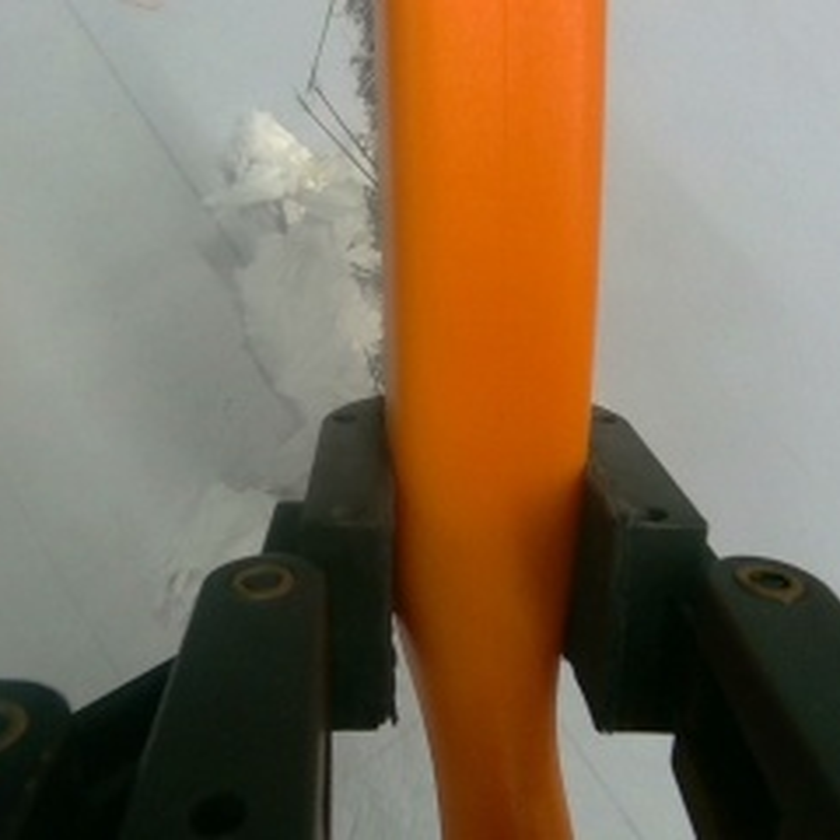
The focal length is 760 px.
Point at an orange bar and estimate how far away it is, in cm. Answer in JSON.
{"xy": [491, 61], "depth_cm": 7.2}
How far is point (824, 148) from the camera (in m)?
0.269
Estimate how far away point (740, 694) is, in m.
0.062
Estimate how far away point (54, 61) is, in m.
0.250
